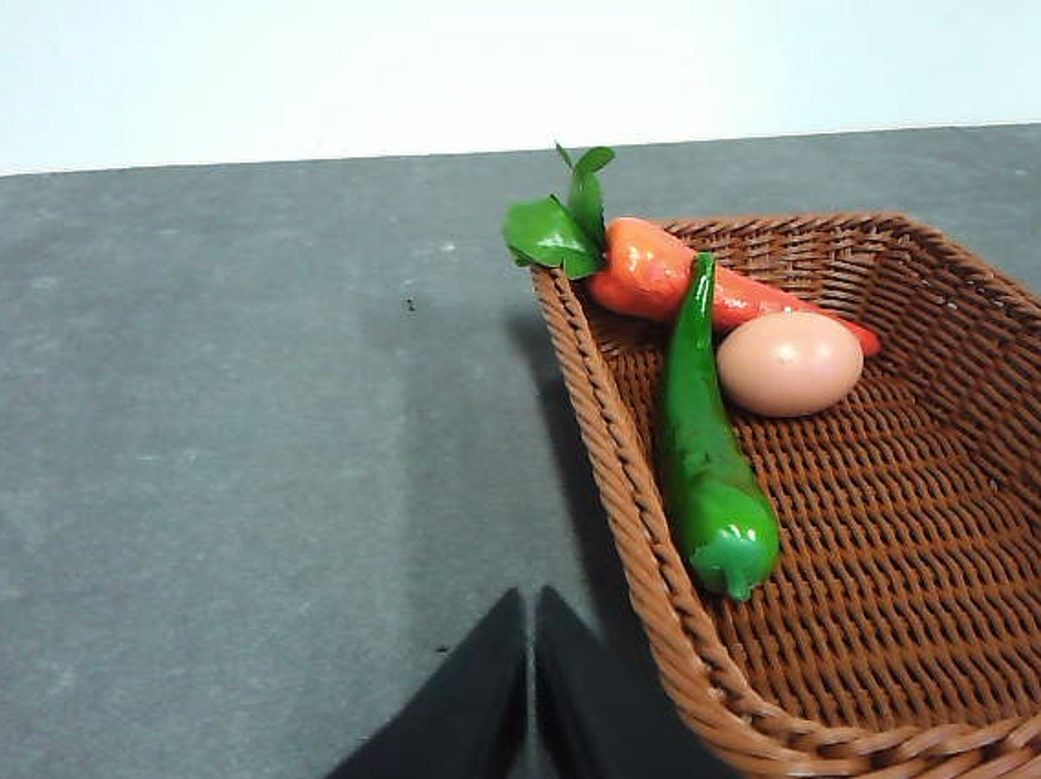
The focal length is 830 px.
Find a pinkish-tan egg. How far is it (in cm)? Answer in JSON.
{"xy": [787, 362], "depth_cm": 33.6}
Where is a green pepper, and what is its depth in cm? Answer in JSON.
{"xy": [723, 520], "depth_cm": 25.1}
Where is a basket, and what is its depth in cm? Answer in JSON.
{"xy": [910, 670], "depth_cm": 25.0}
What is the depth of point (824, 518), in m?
0.306
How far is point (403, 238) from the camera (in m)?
0.567
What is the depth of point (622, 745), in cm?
7.9
